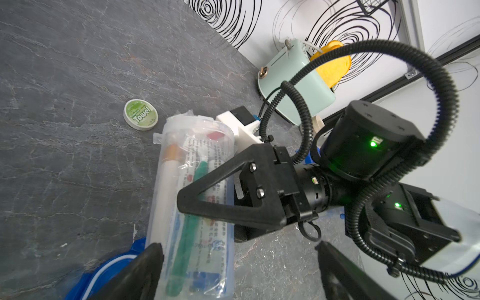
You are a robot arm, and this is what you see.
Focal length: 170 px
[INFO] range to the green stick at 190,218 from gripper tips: 47 mm
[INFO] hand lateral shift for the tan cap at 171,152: left 61 mm
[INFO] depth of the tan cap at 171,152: 155 mm
